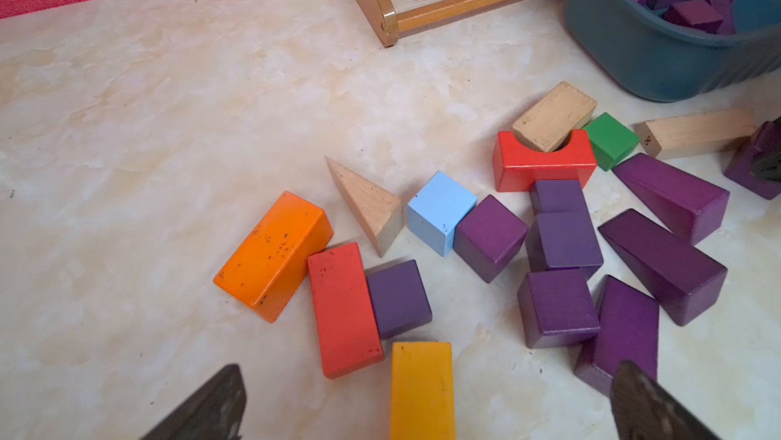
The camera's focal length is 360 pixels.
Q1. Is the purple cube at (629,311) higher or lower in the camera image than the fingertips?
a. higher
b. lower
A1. a

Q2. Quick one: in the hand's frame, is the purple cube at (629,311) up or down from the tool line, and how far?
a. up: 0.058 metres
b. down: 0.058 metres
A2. b

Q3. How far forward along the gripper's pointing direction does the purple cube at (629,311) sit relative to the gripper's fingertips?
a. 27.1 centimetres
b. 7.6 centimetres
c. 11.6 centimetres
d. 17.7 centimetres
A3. b

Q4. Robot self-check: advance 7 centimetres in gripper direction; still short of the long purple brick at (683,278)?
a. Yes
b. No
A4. a

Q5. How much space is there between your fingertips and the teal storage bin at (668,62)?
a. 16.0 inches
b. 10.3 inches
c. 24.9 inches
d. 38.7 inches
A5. b

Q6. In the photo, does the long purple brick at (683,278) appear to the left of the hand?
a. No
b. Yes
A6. a

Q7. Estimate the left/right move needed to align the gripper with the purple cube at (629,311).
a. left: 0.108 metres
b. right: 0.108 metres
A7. b

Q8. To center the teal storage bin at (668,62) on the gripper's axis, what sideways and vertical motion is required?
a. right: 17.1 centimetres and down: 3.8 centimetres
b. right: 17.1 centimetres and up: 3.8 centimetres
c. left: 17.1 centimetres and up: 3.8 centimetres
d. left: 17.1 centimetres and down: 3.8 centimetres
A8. b

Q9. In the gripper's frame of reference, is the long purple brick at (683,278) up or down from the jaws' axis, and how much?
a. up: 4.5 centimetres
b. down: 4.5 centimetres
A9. b

